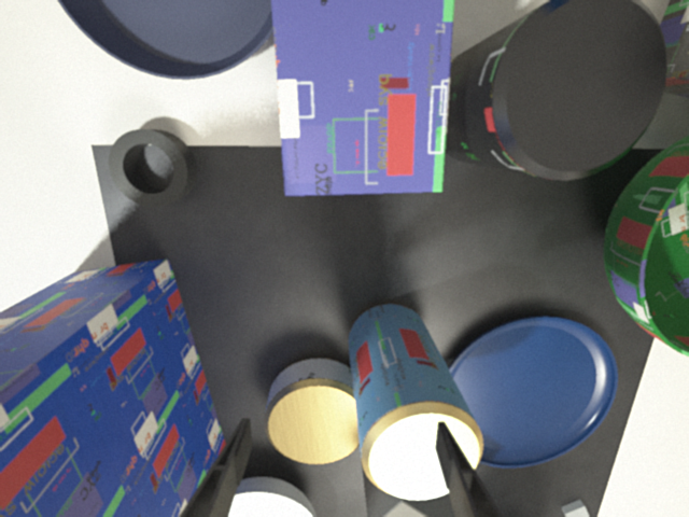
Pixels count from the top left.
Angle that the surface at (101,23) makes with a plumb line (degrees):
30
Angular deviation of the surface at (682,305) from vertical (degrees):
37
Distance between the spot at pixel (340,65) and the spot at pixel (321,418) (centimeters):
25
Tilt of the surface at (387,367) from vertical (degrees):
0
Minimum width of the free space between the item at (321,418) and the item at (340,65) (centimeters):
15
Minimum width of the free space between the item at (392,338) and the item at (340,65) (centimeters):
10
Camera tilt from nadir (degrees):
19
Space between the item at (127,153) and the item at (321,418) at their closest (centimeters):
16
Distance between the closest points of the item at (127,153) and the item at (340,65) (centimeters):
7
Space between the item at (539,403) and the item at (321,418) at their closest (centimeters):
6
